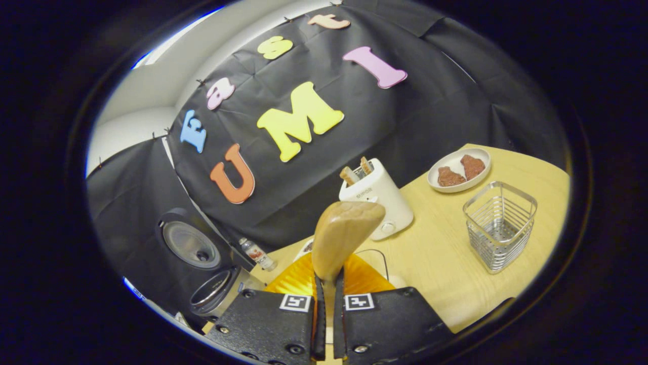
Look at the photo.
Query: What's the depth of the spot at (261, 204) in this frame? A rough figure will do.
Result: 0.80 metres
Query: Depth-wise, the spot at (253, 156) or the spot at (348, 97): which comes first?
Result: The spot at (348, 97)
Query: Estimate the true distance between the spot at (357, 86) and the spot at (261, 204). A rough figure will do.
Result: 0.79 metres
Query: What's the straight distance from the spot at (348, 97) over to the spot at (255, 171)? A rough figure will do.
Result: 0.60 metres
